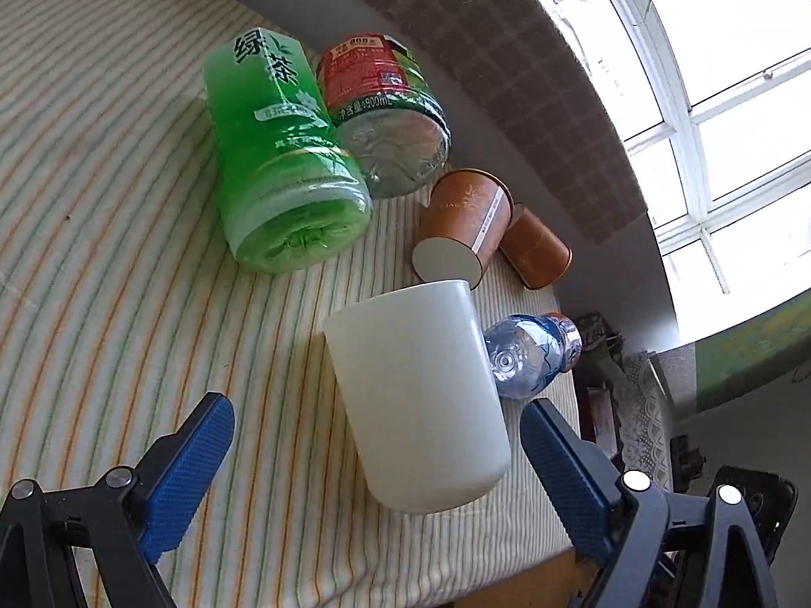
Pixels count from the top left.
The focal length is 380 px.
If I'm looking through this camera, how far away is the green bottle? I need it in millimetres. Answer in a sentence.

From the lens, the green bottle is about 132 millimetres away.

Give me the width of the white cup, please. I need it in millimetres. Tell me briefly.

The estimated width of the white cup is 64 millimetres.

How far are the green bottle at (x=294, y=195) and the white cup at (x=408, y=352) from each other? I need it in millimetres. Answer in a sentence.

As the crow flies, the green bottle at (x=294, y=195) to the white cup at (x=408, y=352) is 73 millimetres.

